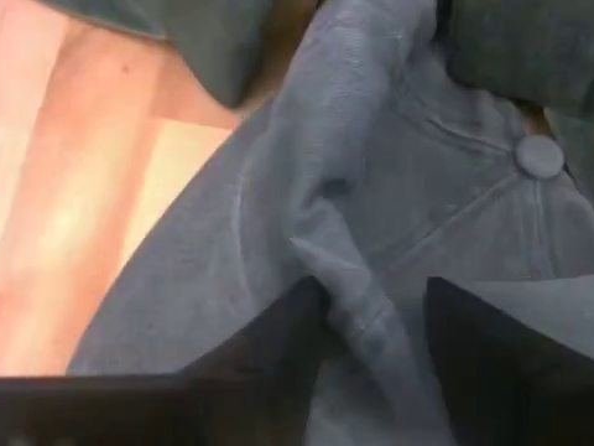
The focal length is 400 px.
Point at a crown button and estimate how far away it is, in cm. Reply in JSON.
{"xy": [541, 156], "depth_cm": 15.2}
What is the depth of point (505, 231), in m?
0.147
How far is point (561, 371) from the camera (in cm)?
6.1
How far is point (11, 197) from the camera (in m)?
0.173
